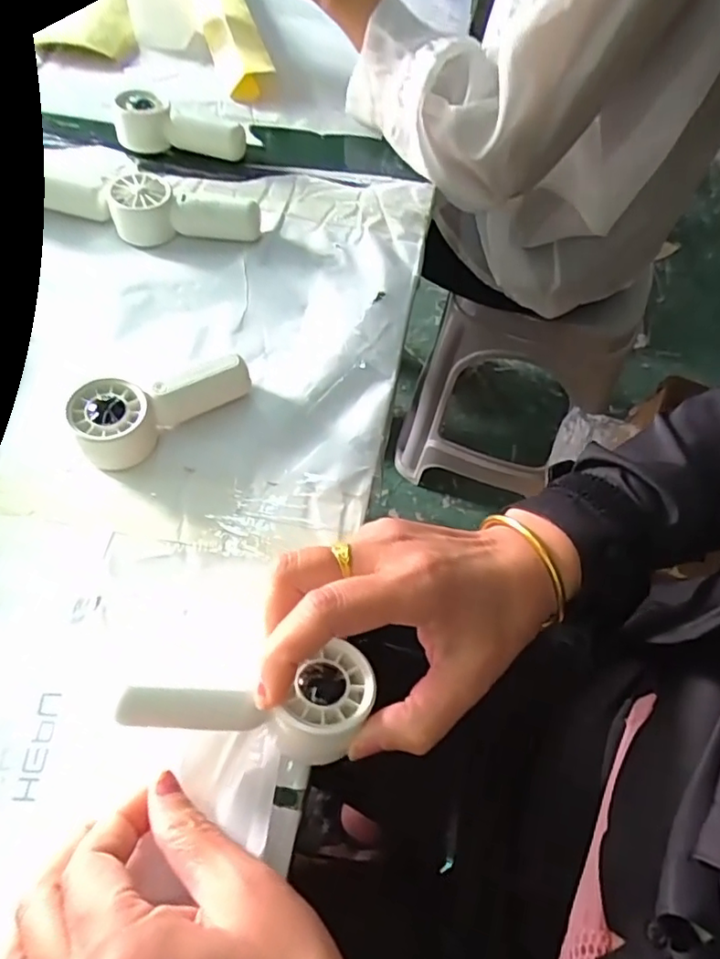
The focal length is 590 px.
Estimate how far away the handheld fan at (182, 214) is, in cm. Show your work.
Opposite edges: (109, 214), (258, 204)
Real size ≈ 11.5 cm
Size in pixels = √((258 − 109)² + (214 − 204)²) = 149 px
Distance = focal length × real size / size in pixels = 590 × 11.5 / 149 = 45.5 cm
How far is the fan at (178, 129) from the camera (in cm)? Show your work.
Opposite edges: (113, 120), (244, 130)
Real size ≈ 11.4 cm
Size in pixels = √((244 − 113)² + (130 − 120)²) = 131 px
Distance = focal length × real size / size in pixels = 590 × 11.4 / 131 = 51.3 cm
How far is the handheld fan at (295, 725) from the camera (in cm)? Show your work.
Opposite edges: (119, 723), (371, 666)
Real size ≈ 11.2 cm
Size in pixels = √((371 − 119)² + (723 − 666)²) = 258 px
Distance = focal length × real size / size in pixels = 590 × 11.2 / 258 = 25.6 cm
